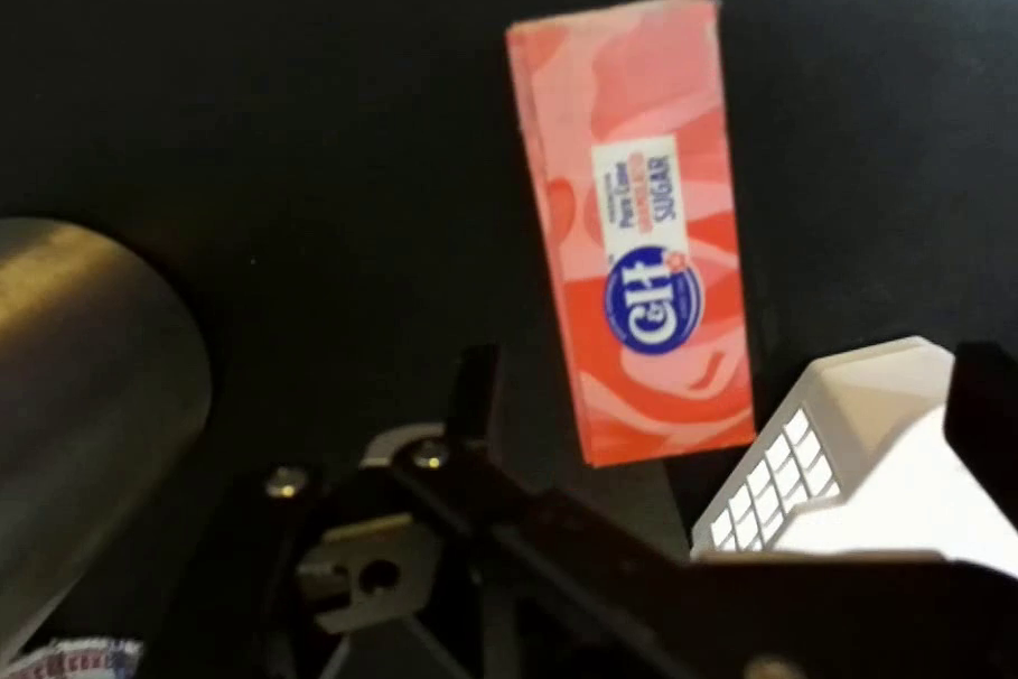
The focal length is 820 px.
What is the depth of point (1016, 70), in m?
0.319
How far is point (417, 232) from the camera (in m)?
0.337
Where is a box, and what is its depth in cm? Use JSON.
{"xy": [615, 66], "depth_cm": 15.9}
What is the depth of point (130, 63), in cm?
31.5
